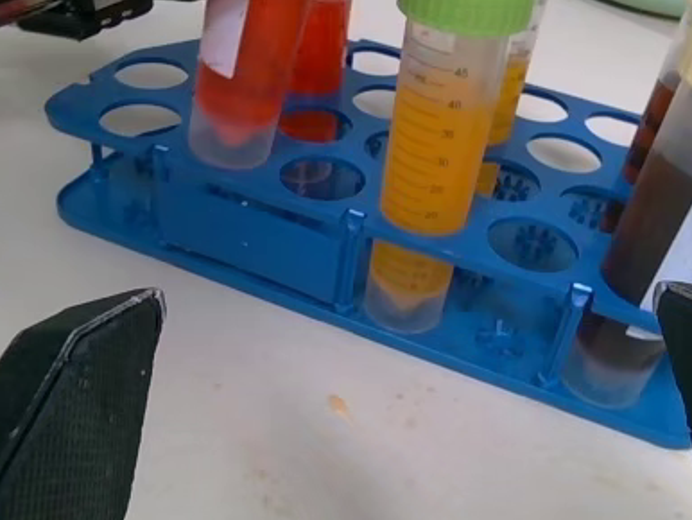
Along the optical axis, the surface at 11,307 lies beyond the surface at 615,235 by 36 millimeters.
The z-distance from the camera to the surface at 210,135 is 221 millimeters.
Along the camera's viewing axis, the surface at 510,187 is 255 millimeters out.
The real-world distance between the surface at 11,307 and the surface at 440,17 is approximately 167 millimeters.
Measured from the camera, the surface at 307,255 is 232 millimeters away.
